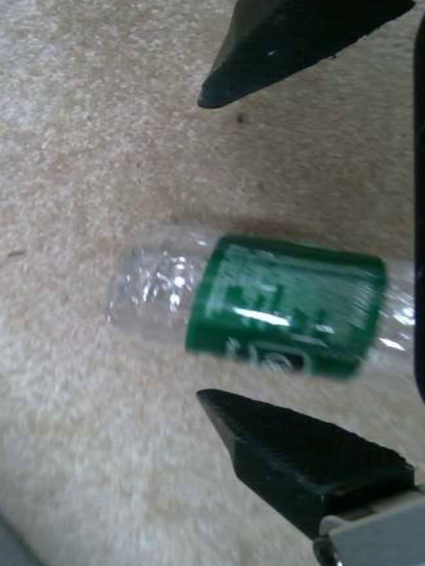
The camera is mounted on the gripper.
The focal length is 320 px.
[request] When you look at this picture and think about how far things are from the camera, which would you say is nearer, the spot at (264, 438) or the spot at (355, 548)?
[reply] The spot at (355, 548).
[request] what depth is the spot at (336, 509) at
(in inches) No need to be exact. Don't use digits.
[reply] Three inches.
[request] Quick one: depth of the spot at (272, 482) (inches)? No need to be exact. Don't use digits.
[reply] Three inches.
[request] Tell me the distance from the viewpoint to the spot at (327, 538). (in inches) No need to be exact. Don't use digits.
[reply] Three inches.
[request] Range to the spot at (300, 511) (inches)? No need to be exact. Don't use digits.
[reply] Three inches.
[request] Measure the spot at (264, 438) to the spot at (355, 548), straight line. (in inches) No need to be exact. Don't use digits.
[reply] One inch.
